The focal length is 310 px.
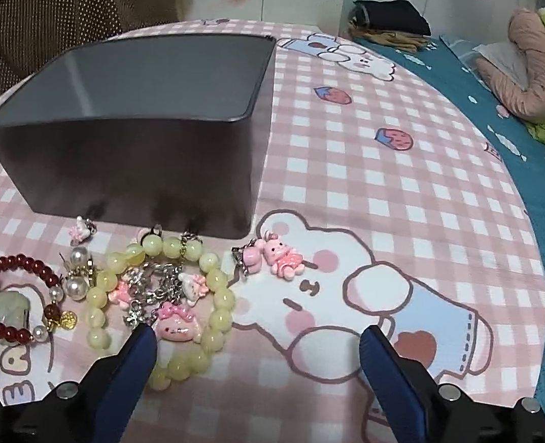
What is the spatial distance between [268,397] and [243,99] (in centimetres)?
11.2

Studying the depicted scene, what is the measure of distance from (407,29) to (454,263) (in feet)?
4.299

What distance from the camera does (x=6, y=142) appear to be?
4.27 inches

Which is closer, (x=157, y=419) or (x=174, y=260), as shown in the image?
(x=157, y=419)

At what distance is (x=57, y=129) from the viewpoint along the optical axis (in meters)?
0.104

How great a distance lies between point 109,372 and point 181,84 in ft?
0.350

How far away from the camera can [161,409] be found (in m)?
0.100

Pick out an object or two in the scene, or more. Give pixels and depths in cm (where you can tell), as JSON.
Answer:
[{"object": "yellow bead bracelet", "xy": [205, 318]}, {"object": "grey open box", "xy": [155, 130], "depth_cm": 10.3}, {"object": "red bead bracelet", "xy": [15, 263]}]

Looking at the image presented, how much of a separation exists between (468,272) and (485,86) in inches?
53.77

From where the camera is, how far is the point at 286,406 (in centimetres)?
10.5

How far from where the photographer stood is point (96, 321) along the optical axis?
0.116m

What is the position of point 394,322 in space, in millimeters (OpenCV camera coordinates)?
(55, 45, 129)

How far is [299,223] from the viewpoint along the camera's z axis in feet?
0.525

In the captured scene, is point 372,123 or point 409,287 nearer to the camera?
point 409,287

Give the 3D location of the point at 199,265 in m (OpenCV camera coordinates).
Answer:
(-0.033, 0.020, 0.137)

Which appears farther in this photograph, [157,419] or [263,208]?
[263,208]

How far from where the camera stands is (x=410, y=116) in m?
0.237

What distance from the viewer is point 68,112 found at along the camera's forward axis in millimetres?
103
